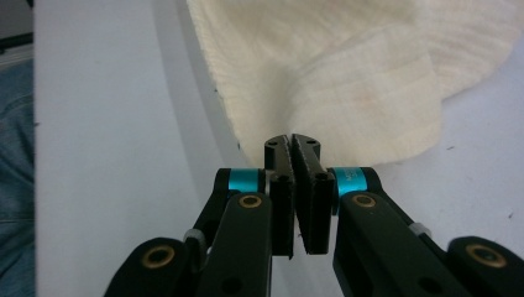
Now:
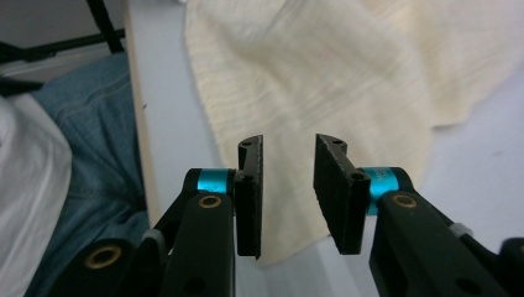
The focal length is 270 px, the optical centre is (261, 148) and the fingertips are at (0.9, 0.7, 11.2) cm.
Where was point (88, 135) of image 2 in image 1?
[6, 150]
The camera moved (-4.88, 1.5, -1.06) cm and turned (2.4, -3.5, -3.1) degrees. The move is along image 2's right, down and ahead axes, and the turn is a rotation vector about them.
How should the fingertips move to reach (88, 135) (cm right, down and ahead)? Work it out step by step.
In image 1: (6, 150)
Lens distortion: small
Without the rotation = (6, 150) rotated by (-2.4, 3.5, 3.1) degrees = (35, 148)
Disparity in x = 35 - 88 = -53 px
Pixels from centre = 35 - 261 = -226 px
Depth = (focal length * move right - pixels from centre * move ahead) / disparity = (270 * (-4.88) - (-226) * (-1.06)) / (-53) = (-1317.6 - 239.56) / (-53) = -1557.16 / (-53) = 29.4 cm
Right of the camera ≈ -19.1 cm
Down from the camera ≈ -1.4 cm
From the fingertips = (right, down, depth) - fingertips = (-19.1, -1.4, 29.4) - (0.9, 0.7, 11.2) = (-20.0, -2.1, 18.2) cm
If I closed now, would that point be between the fingertips? no
